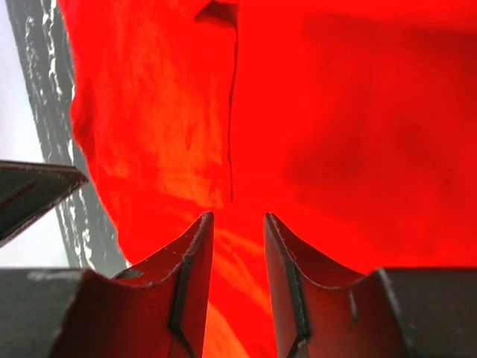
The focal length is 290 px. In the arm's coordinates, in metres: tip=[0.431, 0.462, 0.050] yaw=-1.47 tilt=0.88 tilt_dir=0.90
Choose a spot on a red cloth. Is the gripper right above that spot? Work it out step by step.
Red cloth: at (353, 137)
Where the gripper would land: (270, 204)
Error right in the picture ≈ 0.045 m
Error up in the picture ≈ 0.044 m
Picture right, in the arm's axes = (cos(yaw), sin(yaw)) = (cos(-1.47), sin(-1.47)) = (0.101, -0.995)
Picture up, in the arm's axes = (-sin(yaw), cos(yaw)) = (0.995, 0.101)
Move = error right × picture right + error up × picture up = 0.045 × (0.101, -0.995) + 0.044 × (0.995, 0.101) = (0.048, -0.040) m
Goal = tip + move = (0.431, 0.462) + (0.048, -0.040) = (0.479, 0.422) m
Distance to move = √(0.048² + (-0.040)²) = 0.062 m
Lined up (within 0.02 m)? 0.062 ≥ 0.02, so no
